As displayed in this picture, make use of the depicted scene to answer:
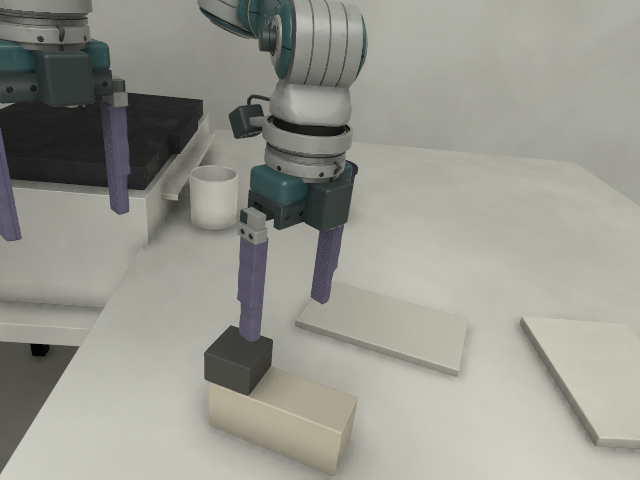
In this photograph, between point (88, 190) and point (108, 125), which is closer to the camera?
point (108, 125)

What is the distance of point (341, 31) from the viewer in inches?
12.97

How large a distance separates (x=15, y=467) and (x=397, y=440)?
0.365m

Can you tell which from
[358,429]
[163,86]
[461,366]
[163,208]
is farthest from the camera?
[163,86]

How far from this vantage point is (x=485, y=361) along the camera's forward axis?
25.68 inches

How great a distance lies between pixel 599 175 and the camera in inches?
79.26

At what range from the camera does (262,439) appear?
492 millimetres

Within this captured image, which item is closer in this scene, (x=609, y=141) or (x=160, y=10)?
(x=160, y=10)

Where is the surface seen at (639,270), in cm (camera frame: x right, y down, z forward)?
(60.0, 5.7, 93.5)

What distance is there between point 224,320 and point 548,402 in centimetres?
41.9

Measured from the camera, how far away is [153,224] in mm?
852

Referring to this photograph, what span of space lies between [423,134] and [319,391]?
5.193 feet

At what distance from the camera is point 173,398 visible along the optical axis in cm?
54.3

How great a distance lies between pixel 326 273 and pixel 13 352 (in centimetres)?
160.5

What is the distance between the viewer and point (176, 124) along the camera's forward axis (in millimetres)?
1039

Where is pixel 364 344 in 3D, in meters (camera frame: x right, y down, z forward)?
(0.058, 0.136, 0.648)

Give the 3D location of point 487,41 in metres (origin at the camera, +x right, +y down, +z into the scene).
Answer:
(0.595, -0.705, 1.769)

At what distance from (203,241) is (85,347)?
0.303 m

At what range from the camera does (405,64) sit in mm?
1798

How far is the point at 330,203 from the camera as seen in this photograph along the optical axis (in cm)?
37.3

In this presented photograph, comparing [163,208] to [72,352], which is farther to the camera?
[72,352]

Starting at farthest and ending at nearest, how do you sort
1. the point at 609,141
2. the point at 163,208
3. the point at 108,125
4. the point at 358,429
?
1. the point at 609,141
2. the point at 163,208
3. the point at 358,429
4. the point at 108,125

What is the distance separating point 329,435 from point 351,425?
0.046 meters
